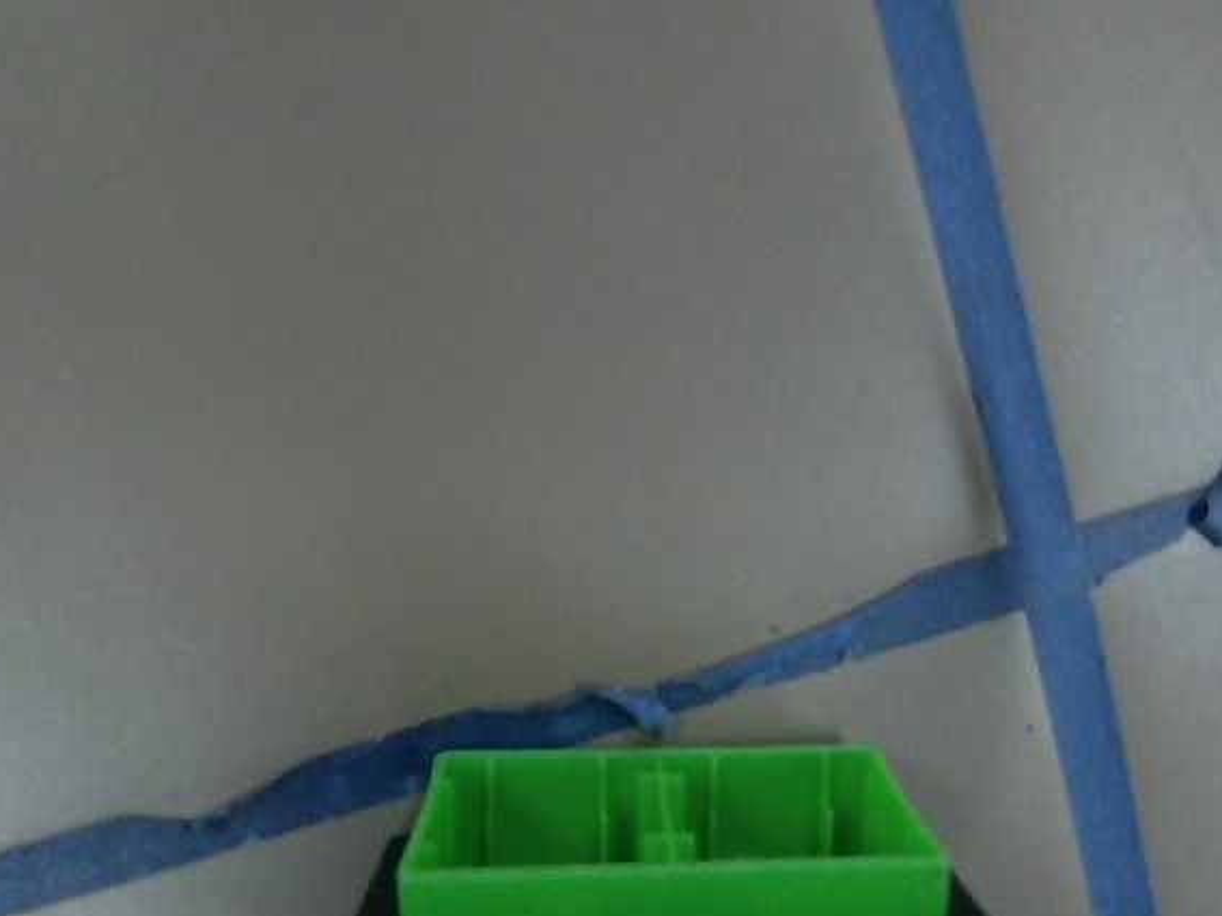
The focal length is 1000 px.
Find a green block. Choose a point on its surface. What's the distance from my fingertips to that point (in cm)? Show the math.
Where the fingertips would meet: pixel (656, 885), depth ≈ 16.0 cm
Green block: pixel (716, 889), depth ≈ 11.1 cm
Ahead = object depth - fingertip depth = 11.1 - 16.0 = -4.9 cm
Right of the fingertips ≈ 0.3 cm
Down from the fingertips ≈ -1.8 cm
Distance = sqrt(ahead^2 + right^2 + down^2) = sqrt((-4.9)^2 + 0.3^2 + (-1.8)^2) = 5.2 cm
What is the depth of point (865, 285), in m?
0.14
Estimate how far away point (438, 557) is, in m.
0.14
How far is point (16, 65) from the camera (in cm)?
12.7
